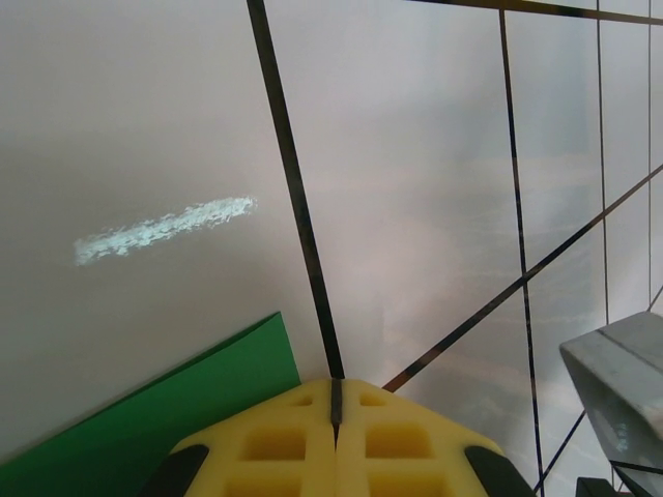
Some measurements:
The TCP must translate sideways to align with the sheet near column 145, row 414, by 32 millimeters left.
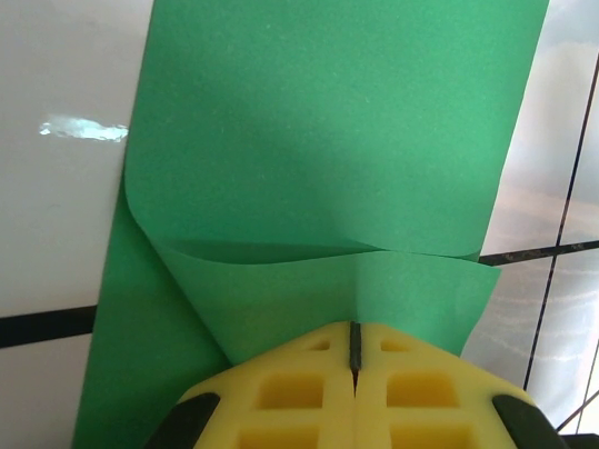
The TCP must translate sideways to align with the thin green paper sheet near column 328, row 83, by 5 millimeters left.
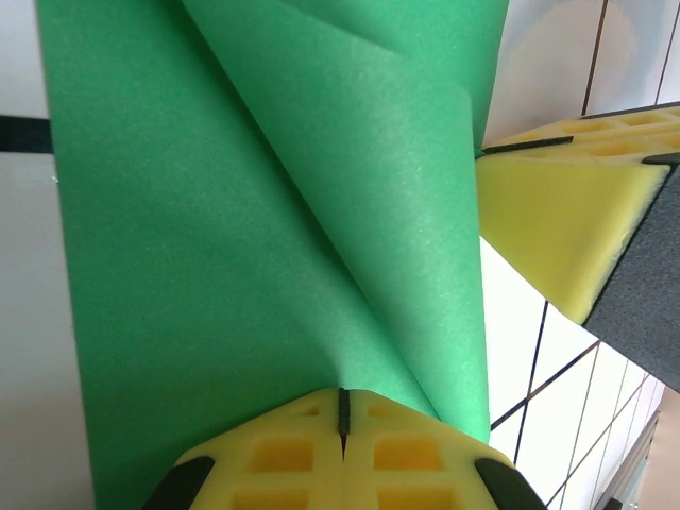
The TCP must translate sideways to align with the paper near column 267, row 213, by 14 millimeters left.
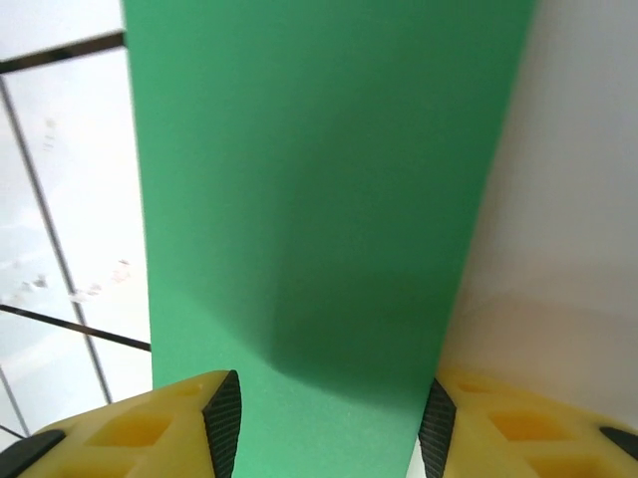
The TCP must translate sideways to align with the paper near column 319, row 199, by 2 millimeters left.
